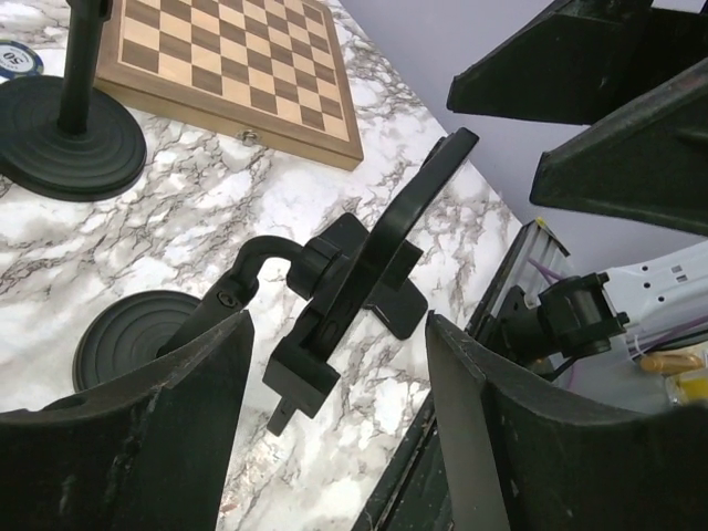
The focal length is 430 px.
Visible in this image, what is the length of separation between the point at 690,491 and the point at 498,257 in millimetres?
652

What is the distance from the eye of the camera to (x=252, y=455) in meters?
0.327

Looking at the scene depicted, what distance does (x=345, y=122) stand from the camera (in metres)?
0.538

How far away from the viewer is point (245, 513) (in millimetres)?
306

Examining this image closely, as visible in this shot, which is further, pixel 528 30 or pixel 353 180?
pixel 353 180

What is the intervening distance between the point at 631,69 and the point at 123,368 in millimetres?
336

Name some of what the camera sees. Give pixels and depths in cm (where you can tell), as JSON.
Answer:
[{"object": "phone", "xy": [433, 183]}, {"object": "chessboard", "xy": [232, 68], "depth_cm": 46.1}, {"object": "cradle", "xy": [345, 290]}]

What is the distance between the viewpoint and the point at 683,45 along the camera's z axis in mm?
166

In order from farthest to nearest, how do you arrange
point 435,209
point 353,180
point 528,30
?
point 435,209
point 353,180
point 528,30

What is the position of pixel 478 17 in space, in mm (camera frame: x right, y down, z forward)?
(187, -391, 661)

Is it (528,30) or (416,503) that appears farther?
(416,503)

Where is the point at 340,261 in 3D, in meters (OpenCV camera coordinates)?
(-0.008, -0.004, 0.196)

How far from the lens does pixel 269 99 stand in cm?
47.3

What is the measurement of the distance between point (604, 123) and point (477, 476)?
9.0cm

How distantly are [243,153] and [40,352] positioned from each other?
26.3 cm

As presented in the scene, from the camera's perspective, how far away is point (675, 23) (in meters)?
0.169

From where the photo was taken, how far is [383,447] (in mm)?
397

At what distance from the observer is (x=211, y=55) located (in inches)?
17.74
